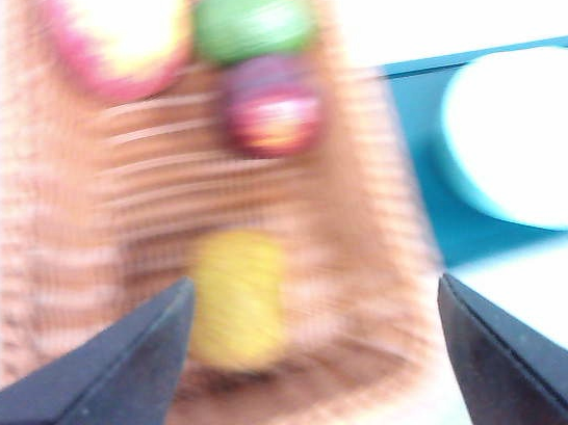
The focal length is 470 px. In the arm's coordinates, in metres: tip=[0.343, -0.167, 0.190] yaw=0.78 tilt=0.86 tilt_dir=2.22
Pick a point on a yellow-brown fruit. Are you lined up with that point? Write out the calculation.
Yellow-brown fruit: at (238, 298)
Spot straight below the gripper: (279, 363)
Gap right in the picture ≈ -0.023 m
Gap up in the picture ≈ 0.023 m
Picture right, in the arm's axes = (cos(yaw), sin(yaw)) = (cos(0.78), sin(0.78)) = (0.711, 0.703)
Picture up, in the arm's axes = (-sin(yaw), cos(yaw)) = (-0.703, 0.711)
Move = gap right · picture right + gap up · picture up = -0.023 · (0.711, 0.703) + 0.023 · (-0.703, 0.711) = (-0.033, 0.000) m
Target = tip + move = (0.343, -0.167) + (-0.033, 0.000) = (0.310, -0.167) m
Length of the move = √((-0.033)² + 0.000²) = 0.033 m
Lined up (within 0.02 m)? 0.033 ≥ 0.02, so no
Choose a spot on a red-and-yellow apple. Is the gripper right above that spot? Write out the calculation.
Red-and-yellow apple: at (118, 25)
Spot straight below the gripper: (279, 363)
Gap right in the picture ≈ -0.095 m
Gap up in the picture ≈ 0.156 m
Picture right, in the arm's axes = (cos(yaw), sin(yaw)) = (cos(0.78), sin(0.78)) = (0.711, 0.703)
Picture up, in the arm's axes = (-sin(yaw), cos(yaw)) = (-0.703, 0.711)
Move = gap right · picture right + gap up · picture up = -0.095 · (0.711, 0.703) + 0.156 · (-0.703, 0.711) = (-0.177, 0.044) m
Target = tip + move = (0.343, -0.167) + (-0.177, 0.044) = (0.166, -0.123) m
Length of the move = √((-0.177)² + 0.044²) = 0.182 m
Lined up (within 0.02 m)? 0.182 ≥ 0.02, so no
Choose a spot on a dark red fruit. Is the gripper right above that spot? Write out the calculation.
Dark red fruit: at (274, 106)
Spot straight below the gripper: (279, 363)
Gap right in the picture ≈ -0.011 m
Gap up in the picture ≈ 0.123 m
Picture right, in the arm's axes = (cos(yaw), sin(yaw)) = (cos(0.78), sin(0.78)) = (0.711, 0.703)
Picture up, in the arm's axes = (-sin(yaw), cos(yaw)) = (-0.703, 0.711)
Move = gap right · picture right + gap up · picture up = -0.011 · (0.711, 0.703) + 0.123 · (-0.703, 0.711) = (-0.094, 0.080) m
Target = tip + move = (0.343, -0.167) + (-0.094, 0.080) = (0.249, -0.087) m
Length of the move = √((-0.094)² + 0.080²) = 0.123 m
Lined up (within 0.02 m)? 0.123 ≥ 0.02, so no
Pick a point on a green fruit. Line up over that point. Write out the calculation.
Green fruit: at (253, 22)
Spot straight below the gripper: (279, 363)
Gap right in the picture ≈ -0.025 m
Gap up in the picture ≈ 0.179 m
Picture right, in the arm's axes = (cos(yaw), sin(yaw)) = (cos(0.78), sin(0.78)) = (0.711, 0.703)
Picture up, in the arm's axes = (-sin(yaw), cos(yaw)) = (-0.703, 0.711)
Move = gap right · picture right + gap up · picture up = -0.025 · (0.711, 0.703) + 0.179 · (-0.703, 0.711) = (-0.144, 0.110) m
Target = tip + move = (0.343, -0.167) + (-0.144, 0.110) = (0.199, -0.057) m
Length of the move = √((-0.144)² + 0.110²) = 0.181 m
Lined up before moving (within 0.02 m)? 0.181 ≥ 0.02, so no
